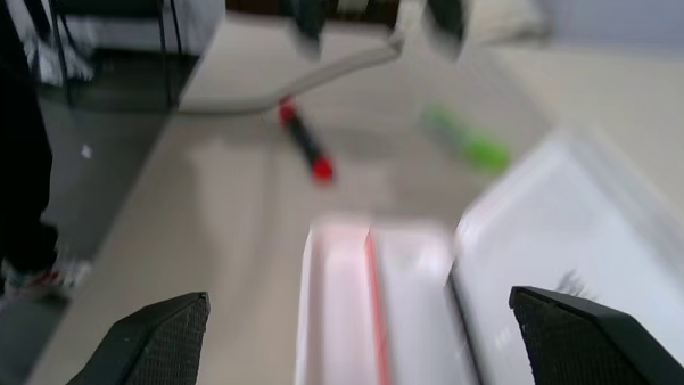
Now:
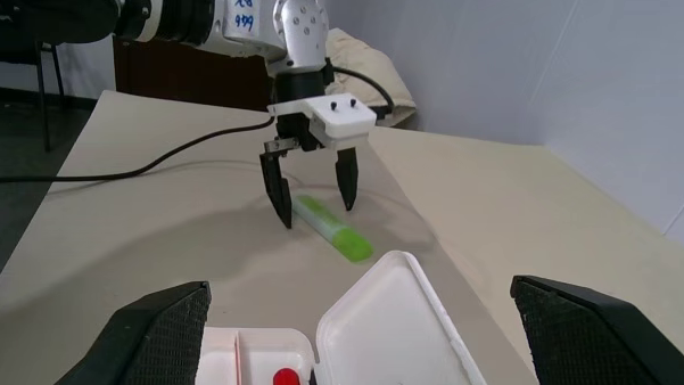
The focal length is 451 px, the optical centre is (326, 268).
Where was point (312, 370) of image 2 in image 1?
[449, 270]
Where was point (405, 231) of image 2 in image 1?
hidden
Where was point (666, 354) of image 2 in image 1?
on the gripper
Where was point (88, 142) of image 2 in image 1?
[213, 63]
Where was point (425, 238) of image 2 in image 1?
hidden
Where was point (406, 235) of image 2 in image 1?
hidden
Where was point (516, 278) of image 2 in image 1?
on the gripper
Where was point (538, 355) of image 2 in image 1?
on the gripper
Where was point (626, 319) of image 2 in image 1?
on the gripper
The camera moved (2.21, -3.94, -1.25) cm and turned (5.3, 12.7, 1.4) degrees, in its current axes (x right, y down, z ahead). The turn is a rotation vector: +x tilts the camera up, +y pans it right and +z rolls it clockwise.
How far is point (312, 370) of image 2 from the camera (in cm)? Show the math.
In image 1: (449, 270)
Lens distortion: small
With the camera's turn undone = (449, 270) rotated by (-5.3, -12.7, -1.4) degrees = (347, 310)
Disparity in y = 310 - 370 = -60 px
Pixels from centre = 310 - 268 = 42 px
Depth = (focal length × move down - pixels from centre × move ahead) / disparity = (451 × (-3.94) - 42 × (-1.25)) / (-60) = (-1776.94 - (-52.5)) / (-60) = -1724.44 / (-60) = 28.7 cm
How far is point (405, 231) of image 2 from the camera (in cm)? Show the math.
In image 1: hidden, so can't triangulate
Depth ≈ 47.2 cm
